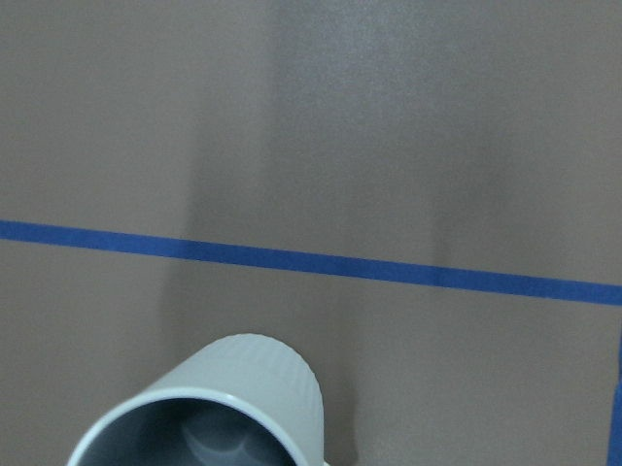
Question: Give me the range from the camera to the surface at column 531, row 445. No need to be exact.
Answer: approx. 23 cm

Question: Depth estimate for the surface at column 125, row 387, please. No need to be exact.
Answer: approx. 24 cm

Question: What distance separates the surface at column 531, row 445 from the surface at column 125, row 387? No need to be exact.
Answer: approx. 21 cm

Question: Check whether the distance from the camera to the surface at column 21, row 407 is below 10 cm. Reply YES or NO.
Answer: NO

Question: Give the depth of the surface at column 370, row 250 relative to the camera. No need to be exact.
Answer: approx. 23 cm

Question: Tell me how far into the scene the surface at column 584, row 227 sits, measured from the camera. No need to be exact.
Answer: approx. 22 cm

